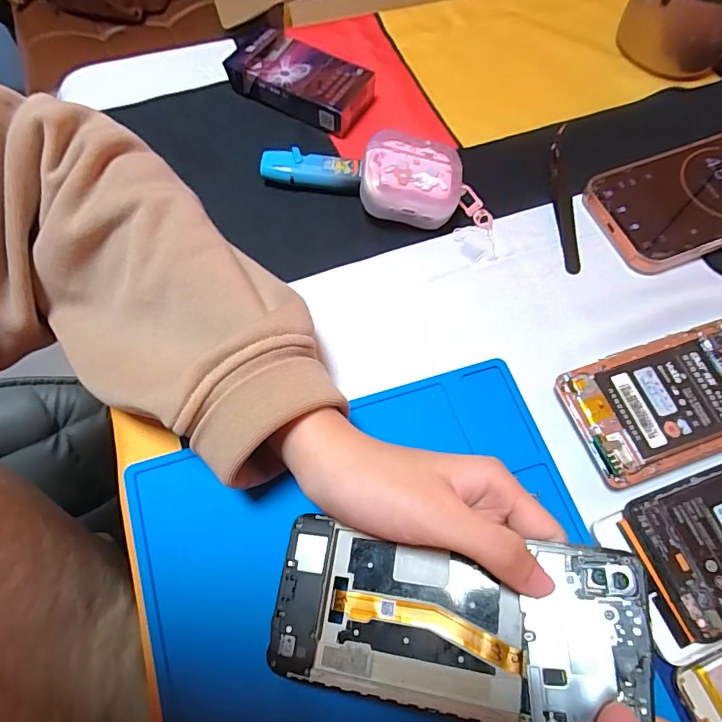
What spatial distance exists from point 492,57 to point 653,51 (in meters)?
0.130

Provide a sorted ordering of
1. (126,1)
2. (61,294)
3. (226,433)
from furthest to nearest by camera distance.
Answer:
(126,1), (61,294), (226,433)

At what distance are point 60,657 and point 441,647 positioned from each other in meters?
0.274

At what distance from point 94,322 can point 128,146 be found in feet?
0.327

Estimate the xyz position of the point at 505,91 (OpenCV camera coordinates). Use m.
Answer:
(0.113, -0.205, 0.397)

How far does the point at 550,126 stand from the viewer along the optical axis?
385mm

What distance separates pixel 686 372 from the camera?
27.3 centimetres

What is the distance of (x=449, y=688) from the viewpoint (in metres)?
0.164

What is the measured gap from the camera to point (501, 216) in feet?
1.110

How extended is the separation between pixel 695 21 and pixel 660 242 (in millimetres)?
199

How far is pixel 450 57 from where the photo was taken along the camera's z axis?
1.375 feet

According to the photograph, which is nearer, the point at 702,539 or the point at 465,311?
the point at 702,539

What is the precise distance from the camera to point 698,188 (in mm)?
342

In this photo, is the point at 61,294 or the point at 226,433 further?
the point at 61,294

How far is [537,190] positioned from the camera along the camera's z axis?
347 millimetres

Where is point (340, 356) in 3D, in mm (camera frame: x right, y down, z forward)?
(-14, 0, 298)

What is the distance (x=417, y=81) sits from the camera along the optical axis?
0.399m

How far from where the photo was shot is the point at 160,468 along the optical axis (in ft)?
0.799

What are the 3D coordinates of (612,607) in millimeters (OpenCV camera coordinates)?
(95, 94, 161)

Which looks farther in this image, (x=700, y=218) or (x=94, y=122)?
(x=700, y=218)

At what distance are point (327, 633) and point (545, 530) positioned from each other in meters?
0.105

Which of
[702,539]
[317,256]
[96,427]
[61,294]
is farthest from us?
[96,427]

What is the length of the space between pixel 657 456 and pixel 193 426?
0.244 m
